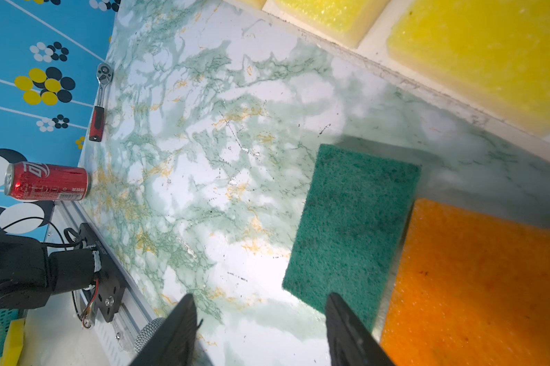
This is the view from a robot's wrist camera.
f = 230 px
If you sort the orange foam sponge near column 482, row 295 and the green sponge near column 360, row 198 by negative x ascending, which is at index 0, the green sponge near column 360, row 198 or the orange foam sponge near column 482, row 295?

the orange foam sponge

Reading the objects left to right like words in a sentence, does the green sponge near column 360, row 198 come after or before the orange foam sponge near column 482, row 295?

before

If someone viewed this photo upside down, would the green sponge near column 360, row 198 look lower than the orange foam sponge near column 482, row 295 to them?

yes

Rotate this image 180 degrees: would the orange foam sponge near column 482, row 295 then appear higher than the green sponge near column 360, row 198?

yes

